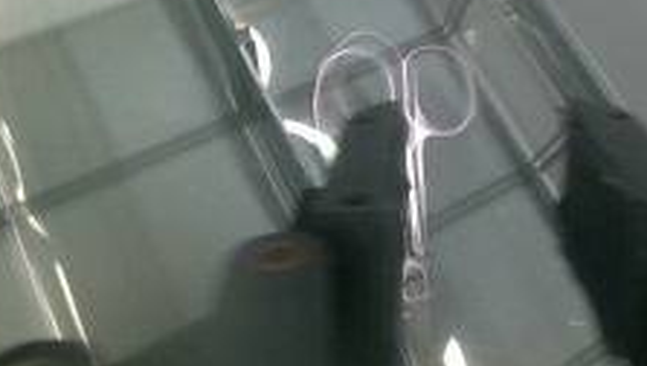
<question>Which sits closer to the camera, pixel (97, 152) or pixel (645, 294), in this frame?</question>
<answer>Pixel (645, 294)</answer>
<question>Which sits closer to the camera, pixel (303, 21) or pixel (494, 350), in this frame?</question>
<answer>Pixel (494, 350)</answer>
